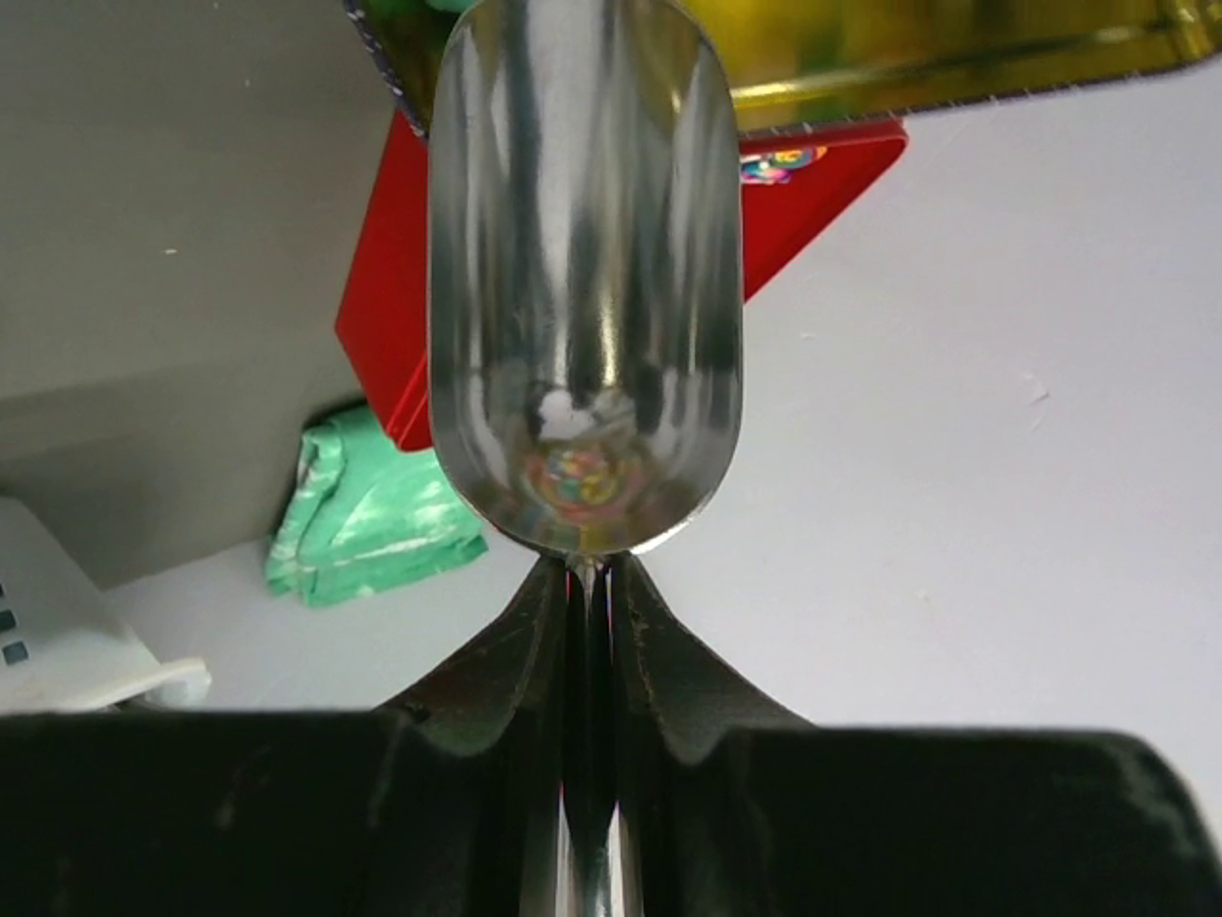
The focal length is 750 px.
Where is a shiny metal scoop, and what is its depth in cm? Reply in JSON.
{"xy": [587, 237], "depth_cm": 11.0}
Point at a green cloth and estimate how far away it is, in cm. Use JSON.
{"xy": [375, 520], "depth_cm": 52.5}
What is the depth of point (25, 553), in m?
0.284
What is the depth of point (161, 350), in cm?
27.3
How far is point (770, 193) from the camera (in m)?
0.347
